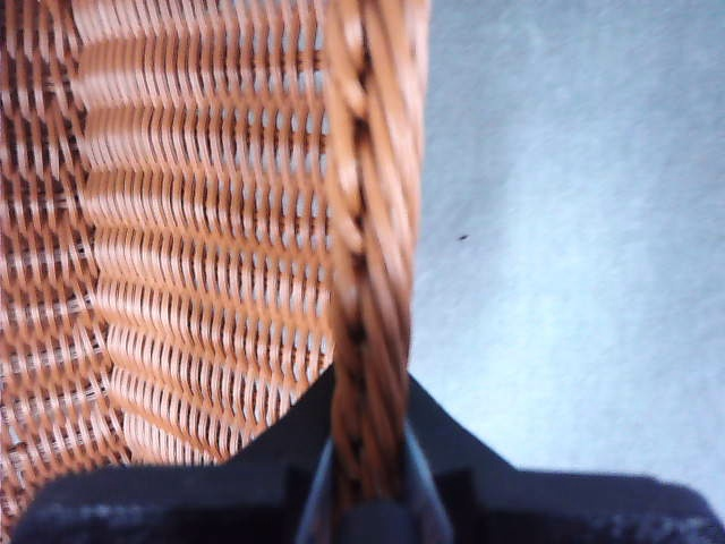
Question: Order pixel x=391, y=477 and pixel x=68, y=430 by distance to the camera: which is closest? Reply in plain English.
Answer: It's pixel x=391, y=477.

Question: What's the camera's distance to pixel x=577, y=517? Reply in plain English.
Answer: Somewhere near 5.4 cm.

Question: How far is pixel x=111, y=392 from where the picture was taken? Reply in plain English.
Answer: 23.7 cm.

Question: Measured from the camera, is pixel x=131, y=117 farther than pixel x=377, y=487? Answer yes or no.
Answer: yes

